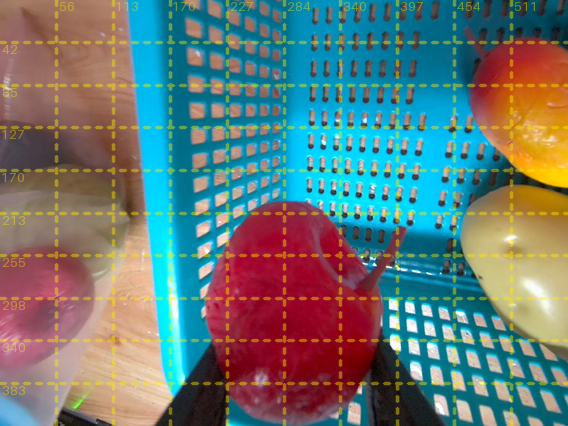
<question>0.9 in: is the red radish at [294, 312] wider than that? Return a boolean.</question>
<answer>true</answer>
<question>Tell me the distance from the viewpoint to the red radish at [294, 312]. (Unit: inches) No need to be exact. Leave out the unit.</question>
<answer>3</answer>
